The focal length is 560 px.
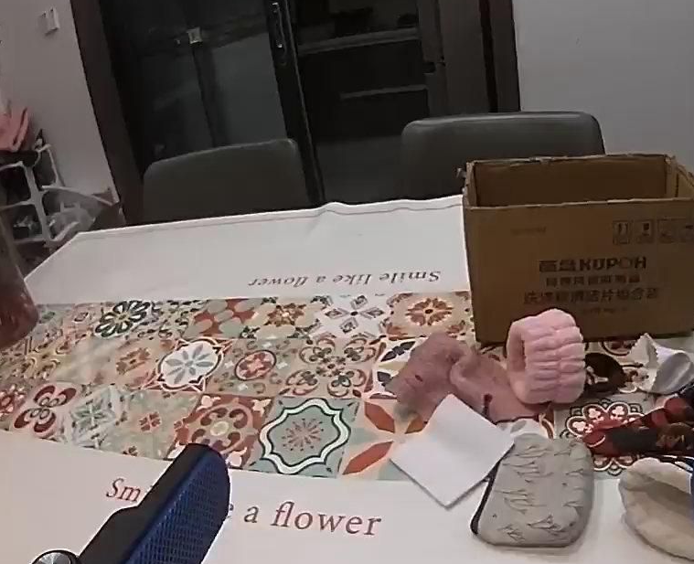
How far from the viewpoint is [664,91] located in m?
1.431

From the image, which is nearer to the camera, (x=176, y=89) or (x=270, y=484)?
(x=270, y=484)

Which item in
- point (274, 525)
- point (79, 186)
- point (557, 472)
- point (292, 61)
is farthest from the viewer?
point (79, 186)

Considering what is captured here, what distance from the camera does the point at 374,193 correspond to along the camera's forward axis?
9.833ft

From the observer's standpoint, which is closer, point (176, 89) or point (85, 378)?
point (85, 378)

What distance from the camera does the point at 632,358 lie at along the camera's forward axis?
48.0cm

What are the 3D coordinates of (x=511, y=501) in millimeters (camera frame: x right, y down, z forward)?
(117, 164, 382)

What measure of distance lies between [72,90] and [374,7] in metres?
2.376

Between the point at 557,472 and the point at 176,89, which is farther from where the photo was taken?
the point at 176,89

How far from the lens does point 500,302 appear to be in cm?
53.2

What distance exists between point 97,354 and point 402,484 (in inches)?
19.20

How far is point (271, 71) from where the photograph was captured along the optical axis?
1875 millimetres

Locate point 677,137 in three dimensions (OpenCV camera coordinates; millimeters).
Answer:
(1009, -462, 1486)

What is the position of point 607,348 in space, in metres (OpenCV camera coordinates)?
(0.259, 0.068, 0.518)

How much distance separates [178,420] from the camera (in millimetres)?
568

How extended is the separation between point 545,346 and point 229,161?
0.811m

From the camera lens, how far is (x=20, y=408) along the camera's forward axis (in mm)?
647

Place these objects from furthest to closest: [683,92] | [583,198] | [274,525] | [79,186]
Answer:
1. [79,186]
2. [683,92]
3. [583,198]
4. [274,525]

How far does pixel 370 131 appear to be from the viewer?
3748 mm

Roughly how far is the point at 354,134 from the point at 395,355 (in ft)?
11.112

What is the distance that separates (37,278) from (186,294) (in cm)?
45.1

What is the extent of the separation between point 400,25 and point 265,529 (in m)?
3.637

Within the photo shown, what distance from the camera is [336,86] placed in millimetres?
3677
